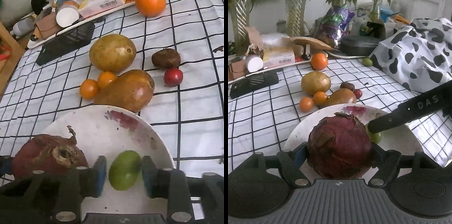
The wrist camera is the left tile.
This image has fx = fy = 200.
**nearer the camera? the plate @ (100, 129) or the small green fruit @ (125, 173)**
small green fruit

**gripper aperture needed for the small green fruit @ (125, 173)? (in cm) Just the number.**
3

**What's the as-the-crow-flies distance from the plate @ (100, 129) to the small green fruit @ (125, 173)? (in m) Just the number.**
0.07

